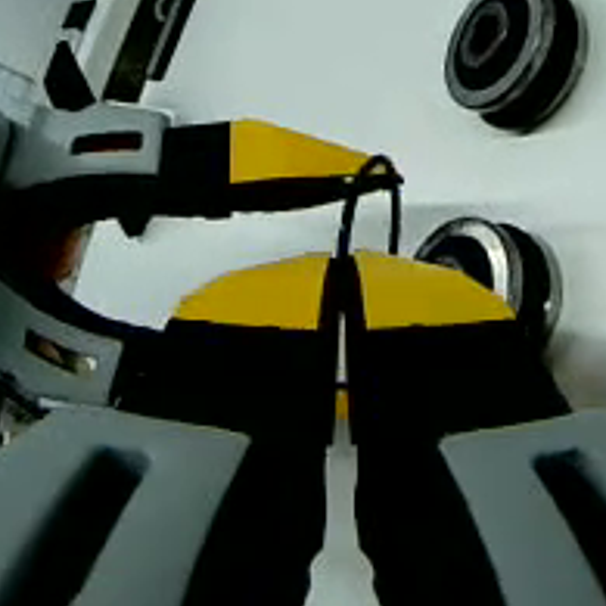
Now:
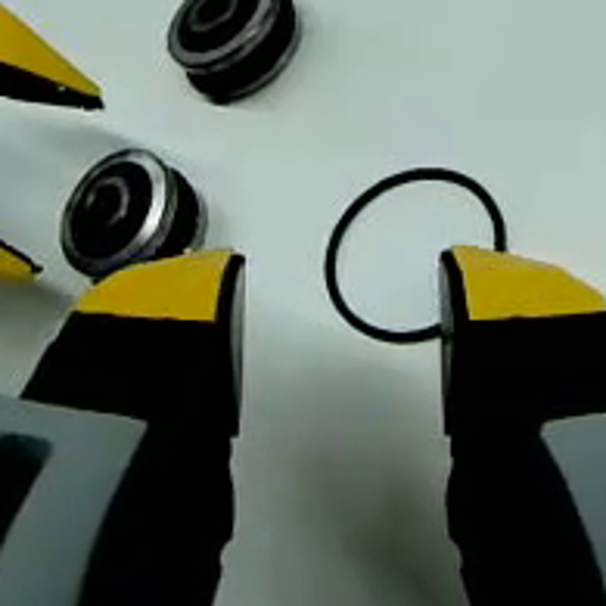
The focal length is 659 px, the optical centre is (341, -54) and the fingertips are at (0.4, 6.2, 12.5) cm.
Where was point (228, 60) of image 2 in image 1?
[521, 84]
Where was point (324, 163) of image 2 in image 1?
out of view
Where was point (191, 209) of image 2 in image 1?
[537, 261]
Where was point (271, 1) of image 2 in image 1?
[543, 3]
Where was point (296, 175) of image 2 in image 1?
out of view
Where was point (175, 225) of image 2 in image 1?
[526, 285]
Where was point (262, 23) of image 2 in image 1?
[542, 29]
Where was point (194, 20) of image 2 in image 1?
[468, 55]
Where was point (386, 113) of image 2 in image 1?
out of view
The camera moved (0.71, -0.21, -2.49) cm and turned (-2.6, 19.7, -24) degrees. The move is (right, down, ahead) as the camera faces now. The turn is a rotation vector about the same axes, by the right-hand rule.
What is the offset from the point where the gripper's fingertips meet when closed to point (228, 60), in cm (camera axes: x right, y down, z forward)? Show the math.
Match in image 1: (521, 84)
Lens distortion: small
Corrected for the turn = (521, 84) rotated by (2.6, -19.7, 24) degrees = (233, 64)
Disparity in x = 233 − 228 = 5 px, too small to triangulate
Depth by eye ≈ 19.3 cm
Right of the camera = (x − centre x) × depth ÷ focal length = (228 − 341) × 19.3 ÷ 659 = -3.3 cm
Down from the camera = (y − centre y) × depth ÷ focal length = (60 − (-54)) × 19.3 ÷ 659 = 3.3 cm
From the fingertips = (right, down, depth) − fingertips = (-3.3, 3.3, 19.3) − (0.4, 6.2, 12.5) = (-3.7, -2.9, 6.8) cm
Is that point where the fingertips would close? no
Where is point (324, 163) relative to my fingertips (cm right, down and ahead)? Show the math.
Match in image 1: out of view, so can't triangulate
Depth by eye ≈ 17.0 cm
Right of the camera ≈ -0.5 cm
Down from the camera ≈ 5.8 cm
From the fingertips = (right, down, depth) − fingertips = (-0.5, 5.8, 17.0) − (0.4, 6.2, 12.5) = (-0.9, -0.4, 4.5) cm
Is that point where the fingertips would close? no
